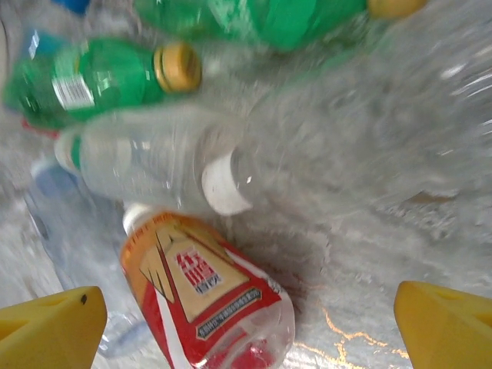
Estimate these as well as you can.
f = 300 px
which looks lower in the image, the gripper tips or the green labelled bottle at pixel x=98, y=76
the gripper tips

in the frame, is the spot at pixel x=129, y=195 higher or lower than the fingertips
higher

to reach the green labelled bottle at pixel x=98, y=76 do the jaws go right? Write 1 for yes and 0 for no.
0

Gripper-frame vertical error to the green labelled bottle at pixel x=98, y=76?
up: 5.3 centimetres

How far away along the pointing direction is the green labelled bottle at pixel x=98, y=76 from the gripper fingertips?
14.1 centimetres

